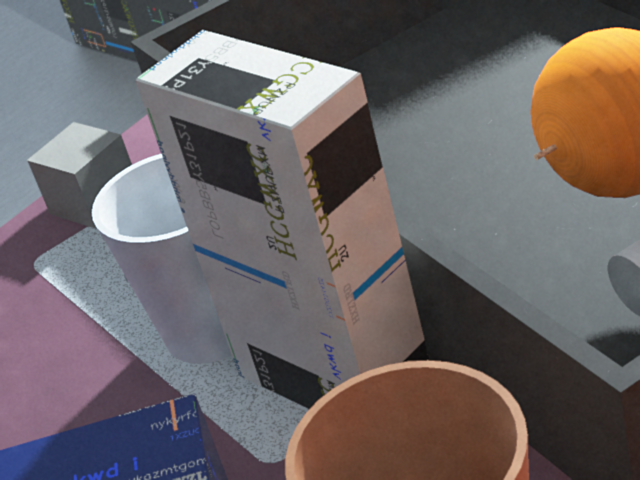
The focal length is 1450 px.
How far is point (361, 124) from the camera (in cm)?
53.9
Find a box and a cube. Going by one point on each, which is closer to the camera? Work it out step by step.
Box: at (285, 212), depth ≈ 54.7 cm
Cube: at (78, 170), depth ≈ 75.8 cm
Compare the depths: 54.7 < 75.8
Closer: box
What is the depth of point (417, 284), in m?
0.604
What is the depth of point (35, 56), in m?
2.307
